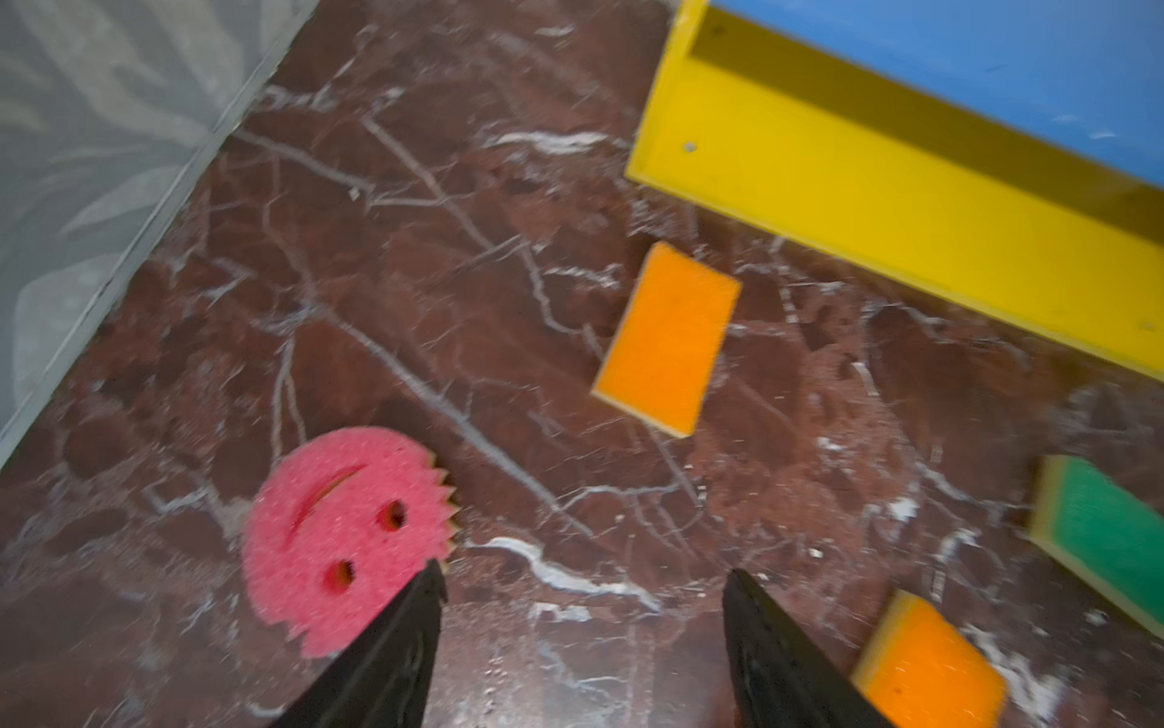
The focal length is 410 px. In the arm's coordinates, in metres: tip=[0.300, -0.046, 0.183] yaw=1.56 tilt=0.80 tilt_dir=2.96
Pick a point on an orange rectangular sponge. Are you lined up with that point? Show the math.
Orange rectangular sponge: pixel (668, 340)
Going straight down, the gripper lands at: (533, 537)
Error right in the image ~ 0.088 m
Error up in the image ~ 0.118 m
Image right, in the arm's axes = (cos(yaw), sin(yaw)) = (cos(1.56), sin(1.56)) = (0.011, 1.000)
Image up, in the arm's axes = (-sin(yaw), cos(yaw)) = (-1.000, 0.011)
Move = error right * image right + error up * image up = 0.088 * (0.011, 1.000) + 0.118 * (-1.000, 0.011) = (-0.117, 0.089) m
Target = tip + move = (0.300, -0.046) + (-0.117, 0.089) = (0.183, 0.043) m
Length of the move = sqrt((-0.117)**2 + 0.089**2) = 0.147 m
Lined up (within 0.02 m)? 0.147 >= 0.02, so no
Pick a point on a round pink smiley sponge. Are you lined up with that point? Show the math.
Round pink smiley sponge: pixel (349, 524)
Going straight down, the gripper lands at: (533, 537)
Error right in the image ~ -0.096 m
Error up in the image ~ 0.010 m
Image right, in the arm's axes = (cos(yaw), sin(yaw)) = (cos(1.56), sin(1.56)) = (0.011, 1.000)
Image up, in the arm's axes = (-sin(yaw), cos(yaw)) = (-1.000, 0.011)
Move = error right * image right + error up * image up = -0.096 * (0.011, 1.000) + 0.010 * (-1.000, 0.011) = (-0.011, -0.096) m
Target = tip + move = (0.300, -0.046) + (-0.011, -0.096) = (0.289, -0.142) m
Length of the move = sqrt((-0.011)**2 + (-0.096)**2) = 0.097 m
Lined up (within 0.02 m)? 0.097 >= 0.02, so no
